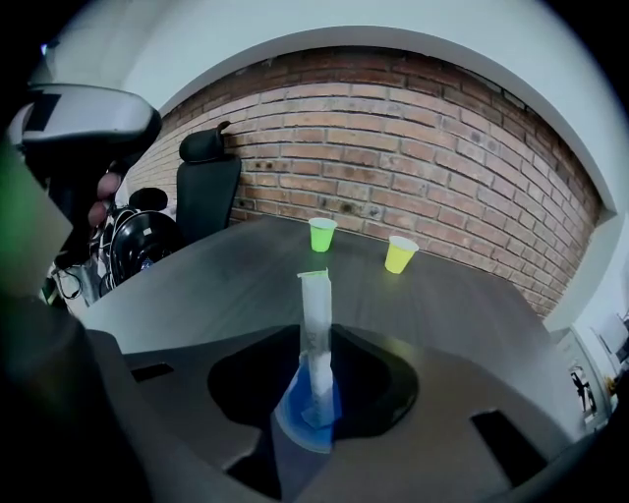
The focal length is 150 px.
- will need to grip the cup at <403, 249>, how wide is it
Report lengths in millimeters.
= 53
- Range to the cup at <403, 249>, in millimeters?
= 289
